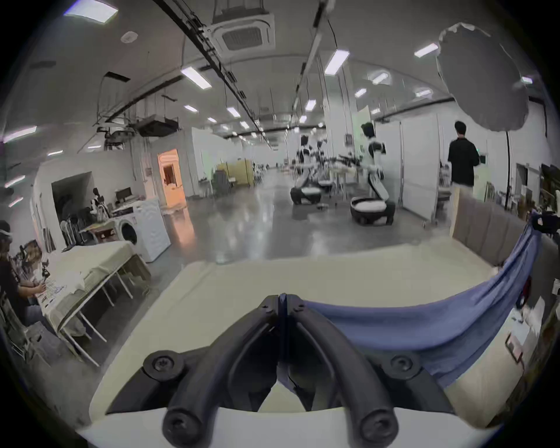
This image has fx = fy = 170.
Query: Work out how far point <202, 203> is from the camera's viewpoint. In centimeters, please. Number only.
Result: 536.0
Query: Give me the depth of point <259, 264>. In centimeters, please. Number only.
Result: 92.9
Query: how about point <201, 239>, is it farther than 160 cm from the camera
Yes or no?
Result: Yes.
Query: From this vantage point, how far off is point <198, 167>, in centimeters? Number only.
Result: 593.3
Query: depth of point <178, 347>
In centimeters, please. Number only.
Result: 42.2
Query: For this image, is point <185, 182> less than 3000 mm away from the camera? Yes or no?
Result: No.
